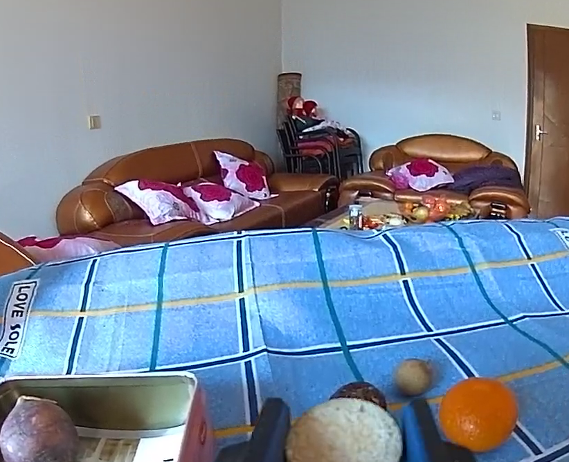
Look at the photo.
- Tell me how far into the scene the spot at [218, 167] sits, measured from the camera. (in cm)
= 318.3
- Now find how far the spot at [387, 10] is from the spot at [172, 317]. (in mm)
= 4480
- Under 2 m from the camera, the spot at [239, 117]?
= No
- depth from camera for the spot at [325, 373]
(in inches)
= 11.5
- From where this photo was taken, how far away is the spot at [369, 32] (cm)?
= 408.6
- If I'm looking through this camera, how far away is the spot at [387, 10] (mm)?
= 3957
